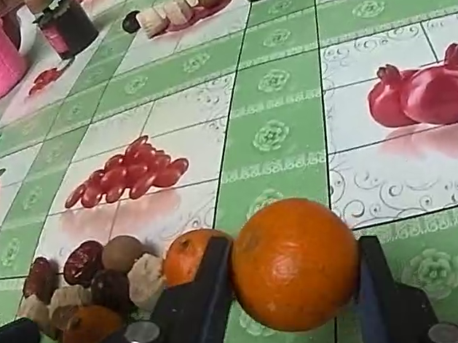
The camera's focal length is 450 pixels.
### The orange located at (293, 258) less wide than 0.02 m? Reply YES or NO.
NO.

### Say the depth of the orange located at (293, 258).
Around 0.101 m.

